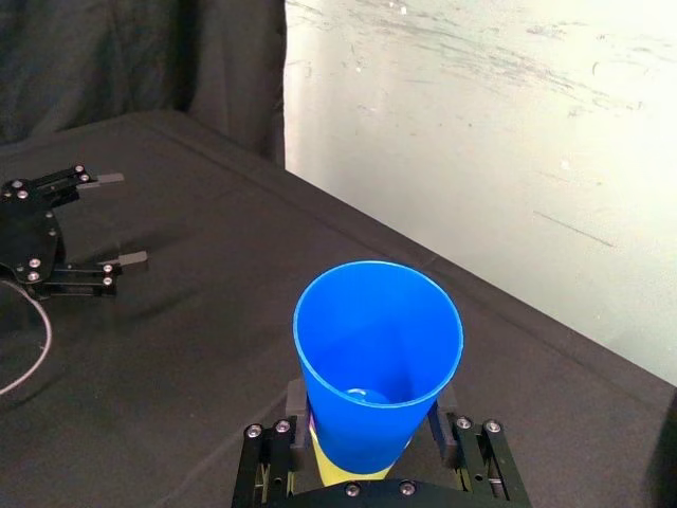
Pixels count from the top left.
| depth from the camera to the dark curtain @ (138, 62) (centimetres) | 68.3 |
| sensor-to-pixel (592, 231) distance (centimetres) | 60.5 |
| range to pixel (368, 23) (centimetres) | 71.4 |
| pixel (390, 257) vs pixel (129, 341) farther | pixel (390, 257) |
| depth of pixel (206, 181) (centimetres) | 57.6 |
